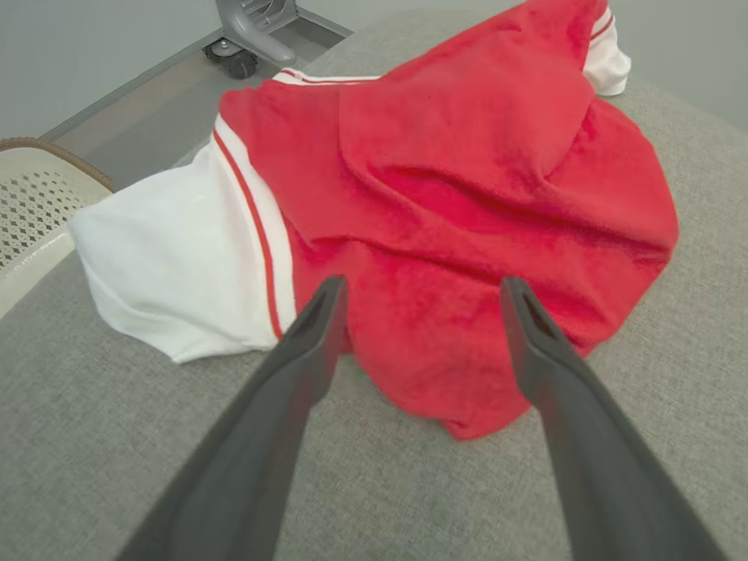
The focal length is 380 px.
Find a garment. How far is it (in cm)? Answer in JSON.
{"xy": [460, 179], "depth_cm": 15.4}
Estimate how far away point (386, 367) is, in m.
0.13
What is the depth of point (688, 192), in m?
0.23
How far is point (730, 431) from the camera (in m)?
0.16
